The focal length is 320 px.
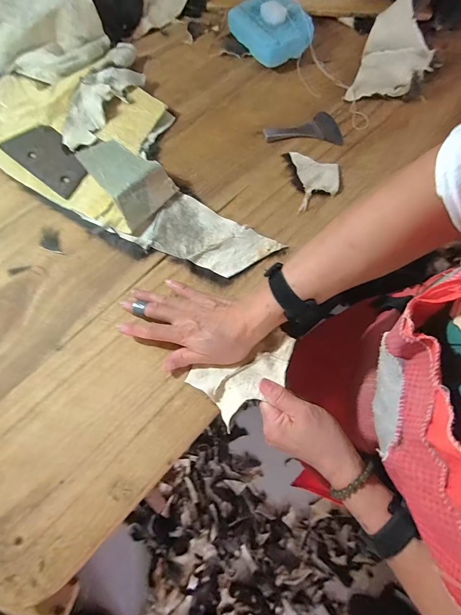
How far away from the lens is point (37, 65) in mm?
561

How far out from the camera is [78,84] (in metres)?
0.55

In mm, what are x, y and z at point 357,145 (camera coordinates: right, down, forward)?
(223, -283, 557)

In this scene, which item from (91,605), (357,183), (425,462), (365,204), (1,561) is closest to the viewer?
(425,462)

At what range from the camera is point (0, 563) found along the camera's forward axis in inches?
12.41

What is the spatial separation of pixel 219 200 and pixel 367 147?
28.0cm

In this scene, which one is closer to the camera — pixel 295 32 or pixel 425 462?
pixel 425 462

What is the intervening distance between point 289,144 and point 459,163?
1.245ft

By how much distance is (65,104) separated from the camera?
0.56 metres

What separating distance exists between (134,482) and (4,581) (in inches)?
5.60

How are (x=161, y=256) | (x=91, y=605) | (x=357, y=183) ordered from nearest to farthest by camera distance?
(x=161, y=256)
(x=357, y=183)
(x=91, y=605)

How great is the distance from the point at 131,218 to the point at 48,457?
32.2 centimetres

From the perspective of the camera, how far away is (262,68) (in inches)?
24.84

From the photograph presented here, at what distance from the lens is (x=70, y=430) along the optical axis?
369mm

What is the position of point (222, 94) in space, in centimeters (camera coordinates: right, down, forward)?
(-1.6, -41.3, 61.9)

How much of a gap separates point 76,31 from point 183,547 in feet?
4.73

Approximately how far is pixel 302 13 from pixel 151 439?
801 mm

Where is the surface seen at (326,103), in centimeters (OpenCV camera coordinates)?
(18.4, -38.9, 60.9)

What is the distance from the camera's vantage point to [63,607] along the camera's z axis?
1.083 ft

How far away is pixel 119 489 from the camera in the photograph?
344 millimetres

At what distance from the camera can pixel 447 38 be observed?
2.270 feet

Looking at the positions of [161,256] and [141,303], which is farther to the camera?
[161,256]

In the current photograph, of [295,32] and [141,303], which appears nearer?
[141,303]
